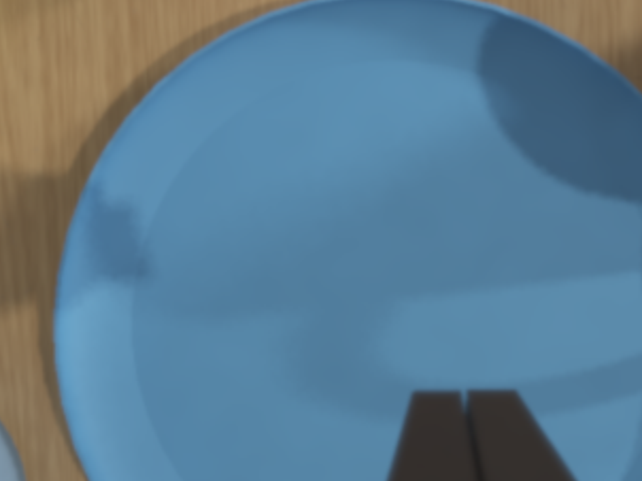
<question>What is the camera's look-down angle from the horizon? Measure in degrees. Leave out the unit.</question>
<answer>78</answer>
